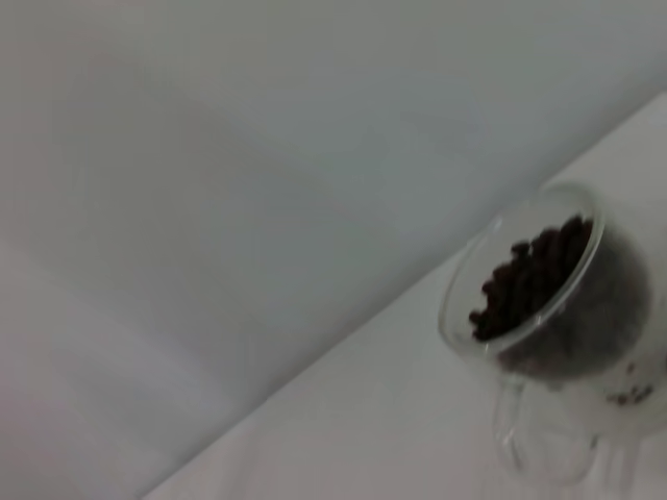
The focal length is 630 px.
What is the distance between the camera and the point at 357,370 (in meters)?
0.53

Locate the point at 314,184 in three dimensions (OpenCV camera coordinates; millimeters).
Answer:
(-21, -53, 505)

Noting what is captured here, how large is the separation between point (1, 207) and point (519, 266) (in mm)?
463

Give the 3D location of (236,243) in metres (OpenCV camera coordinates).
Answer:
(-0.092, -0.007, 0.555)

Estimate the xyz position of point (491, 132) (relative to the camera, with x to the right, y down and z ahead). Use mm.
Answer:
(109, -86, 458)

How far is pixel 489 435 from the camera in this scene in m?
0.34

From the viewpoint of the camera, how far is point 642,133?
0.39 m

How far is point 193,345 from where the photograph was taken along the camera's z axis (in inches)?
25.61

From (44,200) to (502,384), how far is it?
411 mm

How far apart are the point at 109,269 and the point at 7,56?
0.21m

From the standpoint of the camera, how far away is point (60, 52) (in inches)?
17.91

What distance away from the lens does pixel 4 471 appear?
0.85 metres

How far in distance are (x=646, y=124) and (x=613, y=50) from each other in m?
0.06

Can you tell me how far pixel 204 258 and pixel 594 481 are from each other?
39.1 cm

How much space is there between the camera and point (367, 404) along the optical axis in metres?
0.48

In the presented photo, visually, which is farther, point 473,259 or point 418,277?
point 418,277

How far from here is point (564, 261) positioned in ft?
0.89

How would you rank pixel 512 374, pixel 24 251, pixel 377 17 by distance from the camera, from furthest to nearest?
pixel 24 251, pixel 377 17, pixel 512 374

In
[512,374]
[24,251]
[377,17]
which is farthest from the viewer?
[24,251]

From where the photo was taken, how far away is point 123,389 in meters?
0.71

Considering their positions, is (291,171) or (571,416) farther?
(291,171)

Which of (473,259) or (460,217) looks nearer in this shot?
(473,259)

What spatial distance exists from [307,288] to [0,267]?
11.57 inches
